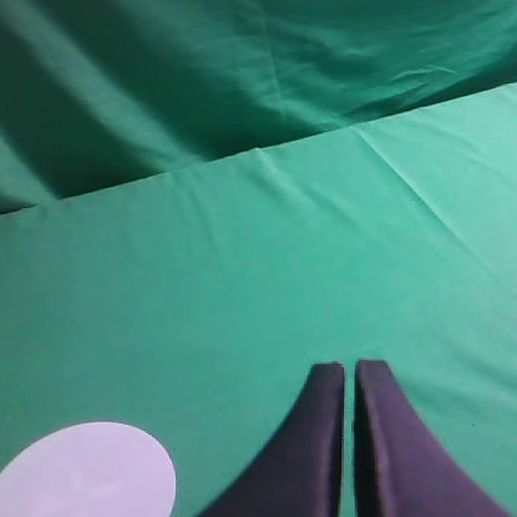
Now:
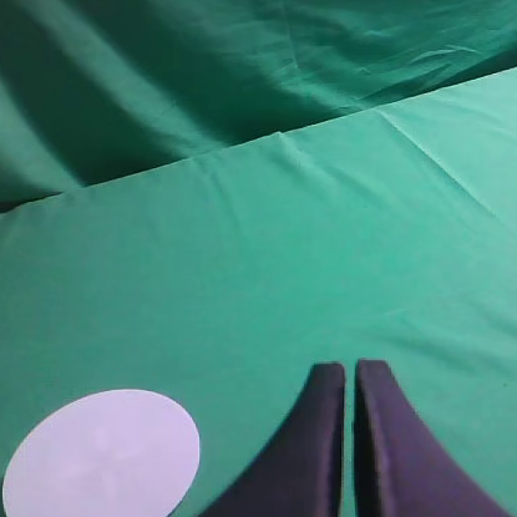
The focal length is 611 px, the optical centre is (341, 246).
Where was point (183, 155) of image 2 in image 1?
[161, 168]
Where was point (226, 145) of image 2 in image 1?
[204, 159]
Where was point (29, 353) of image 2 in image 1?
[2, 379]
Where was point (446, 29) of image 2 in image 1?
[425, 49]
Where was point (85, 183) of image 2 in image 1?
[60, 196]
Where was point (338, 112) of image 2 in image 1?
[316, 129]
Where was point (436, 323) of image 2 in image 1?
[409, 358]
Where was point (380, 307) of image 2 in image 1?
[355, 339]
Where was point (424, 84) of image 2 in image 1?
[402, 102]
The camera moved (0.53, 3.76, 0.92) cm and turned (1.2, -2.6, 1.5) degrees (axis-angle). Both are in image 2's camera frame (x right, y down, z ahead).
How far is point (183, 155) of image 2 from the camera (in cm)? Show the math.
In image 1: (161, 168)
Lens distortion: small
With the camera's turn undone = (161, 168) rotated by (-1.2, 2.6, -1.5) degrees = (189, 186)
Parallax in y = 186 − 155 = 31 px
Pixels from centre = 186 − 246 = -60 px
Depth = (focal length × move down − pixels from centre × move ahead) ÷ parallax = (611 × 3.76 − (-60) × 0.92) ÷ 31 = (2297.36 − (-55.2)) ÷ 31 = 2352.56 ÷ 31 = 75.9 cm
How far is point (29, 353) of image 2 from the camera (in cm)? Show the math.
In image 1: (2, 379)
Lens distortion: small
With the camera's turn undone = (2, 379) rotated by (-1.2, 2.6, -1.5) degrees = (40, 397)
Parallax in y = 397 − 353 = 44 px
Pixels from centre = 397 − 246 = 151 px
Depth = (focal length × move down − pixels from centre × move ahead) ÷ parallax = (611 × 3.76 − 151 × 0.92) ÷ 44 = (2297.36 − 138.92) ÷ 44 = 2158.44 ÷ 44 = 49.1 cm
